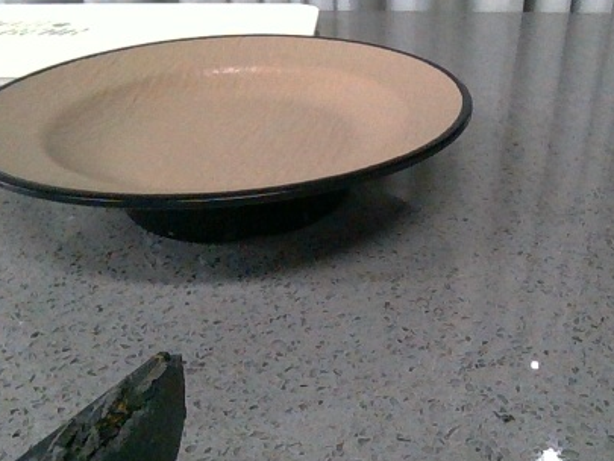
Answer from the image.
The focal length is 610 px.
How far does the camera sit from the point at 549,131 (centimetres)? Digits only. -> 35.9
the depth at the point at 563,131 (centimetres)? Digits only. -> 35.9
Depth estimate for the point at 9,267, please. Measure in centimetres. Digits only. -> 25.2
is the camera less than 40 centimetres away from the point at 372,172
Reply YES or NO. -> YES
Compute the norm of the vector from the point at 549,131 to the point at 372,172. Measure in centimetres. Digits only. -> 19.5
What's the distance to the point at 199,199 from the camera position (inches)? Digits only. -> 8.1
